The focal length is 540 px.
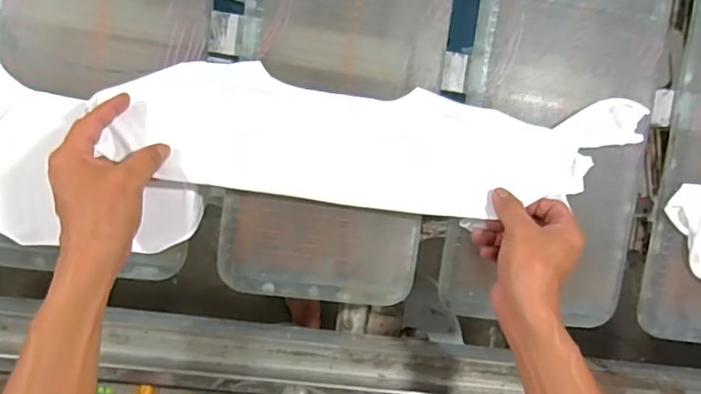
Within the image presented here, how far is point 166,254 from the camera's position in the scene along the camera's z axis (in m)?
0.530

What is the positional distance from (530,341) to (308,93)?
304 mm

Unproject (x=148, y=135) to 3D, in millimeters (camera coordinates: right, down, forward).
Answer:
(-185, -56, 497)

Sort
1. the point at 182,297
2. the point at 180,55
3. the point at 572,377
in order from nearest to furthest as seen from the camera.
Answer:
the point at 572,377 < the point at 180,55 < the point at 182,297

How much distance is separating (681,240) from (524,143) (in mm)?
208

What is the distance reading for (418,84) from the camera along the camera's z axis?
53.7cm

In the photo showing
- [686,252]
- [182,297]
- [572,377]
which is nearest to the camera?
[572,377]

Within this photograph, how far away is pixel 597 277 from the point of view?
0.582 meters

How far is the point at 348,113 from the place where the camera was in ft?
1.772

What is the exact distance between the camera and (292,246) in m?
0.535

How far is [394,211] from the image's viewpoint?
0.548 meters

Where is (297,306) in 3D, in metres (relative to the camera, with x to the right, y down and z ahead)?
(-0.108, 0.224, 1.109)

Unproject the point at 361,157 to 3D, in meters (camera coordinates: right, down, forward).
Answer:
(0.011, -0.039, 0.541)

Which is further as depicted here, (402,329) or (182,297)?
(182,297)

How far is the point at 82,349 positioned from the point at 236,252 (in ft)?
0.565

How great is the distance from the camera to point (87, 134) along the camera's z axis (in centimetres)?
44.6

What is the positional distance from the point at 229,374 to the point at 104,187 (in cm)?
22.9

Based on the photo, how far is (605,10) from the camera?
1.791 feet

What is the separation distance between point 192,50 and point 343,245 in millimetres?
238

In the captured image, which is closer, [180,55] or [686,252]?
[180,55]

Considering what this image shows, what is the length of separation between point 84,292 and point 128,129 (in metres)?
0.158

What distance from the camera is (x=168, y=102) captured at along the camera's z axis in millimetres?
506

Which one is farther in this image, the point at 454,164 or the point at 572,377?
the point at 454,164
